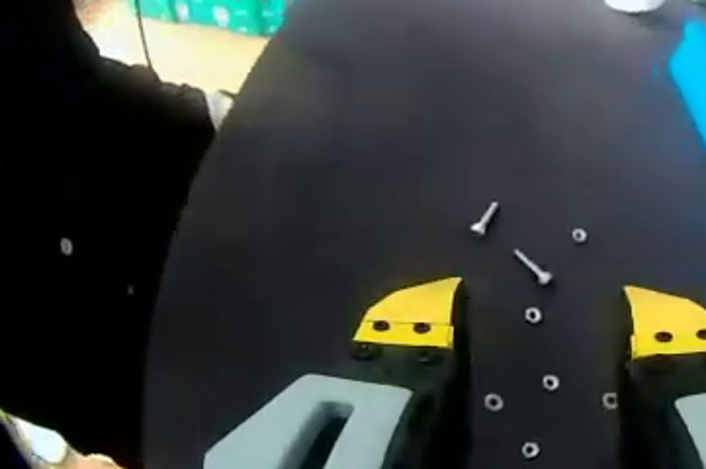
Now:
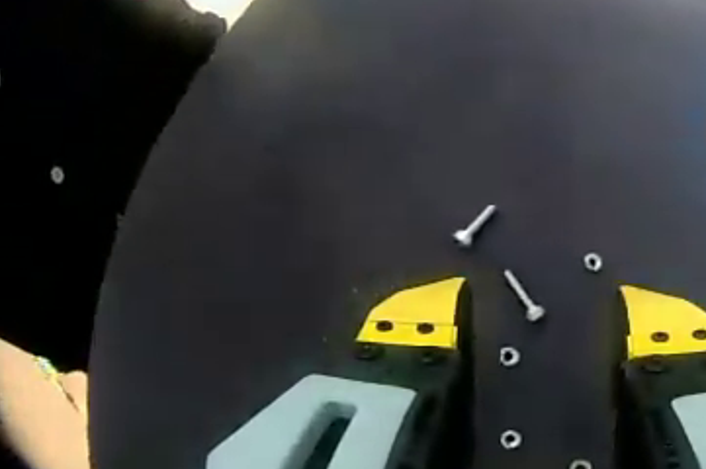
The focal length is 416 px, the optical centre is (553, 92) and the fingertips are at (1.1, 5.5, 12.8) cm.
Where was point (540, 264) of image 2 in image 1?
[539, 243]
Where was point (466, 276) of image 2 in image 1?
[463, 275]
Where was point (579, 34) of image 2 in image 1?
[532, 67]
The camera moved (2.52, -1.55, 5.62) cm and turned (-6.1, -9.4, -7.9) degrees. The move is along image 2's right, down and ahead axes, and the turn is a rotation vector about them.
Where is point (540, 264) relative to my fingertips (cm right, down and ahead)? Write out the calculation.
In image 1: (539, 243)
Lens distortion: small
Without the rotation = (539, 243) rotated by (6.1, 9.4, 7.9) degrees = (590, 197)
Parallax in y = 197 - 264 = -67 px
Pixels from centre = 197 - 92 = 105 px
Depth = (focal length × move down - pixels from centre × move ahead) / parallax = (416 × (-1.55) - 105 × 5.62) / (-67) = (-644.8 - 590.1) / (-67) = -1234.9 / (-67) = 18.4 cm
Right of the camera ≈ -0.6 cm
Down from the camera ≈ 8.2 cm
Offset = (right, down, depth) - fingertips = (-0.6, 8.2, 18.4) - (1.1, 5.5, 12.8) = (-1.7, 2.7, 5.6) cm
Between the fingers? no
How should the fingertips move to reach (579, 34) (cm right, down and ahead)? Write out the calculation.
In image 1: (532, 67)
Lens distortion: small
Without the rotation = (532, 67) rotated by (6.1, 9.4, 7.9) degrees = (607, 24)
Parallax in x = 607 - 579 = 28 px
Pixels from centre = 607 - 553 = 54 px
Depth = (focal length × move right - pixels from centre × move ahead) / parallax = (416 × 2.52 - 54 × 5.62) / 28 = (1048.32 - 303.48) / 28 = 744.84 / 28 = 26.6 cm
Right of the camera = (x - centre x) × depth / focal length = (579 - 553) × 26.6 / 416 = 1.7 cm
Down from the camera = (y - centre y) × depth / focal length = (34 - 92) × 26.6 / 416 = -3.7 cm
Offset = (right, down, depth) - fingertips = (1.7, -3.7, 26.6) - (1.1, 5.5, 12.8) = (0.6, -9.2, 13.8) cm
Between the fingers? no
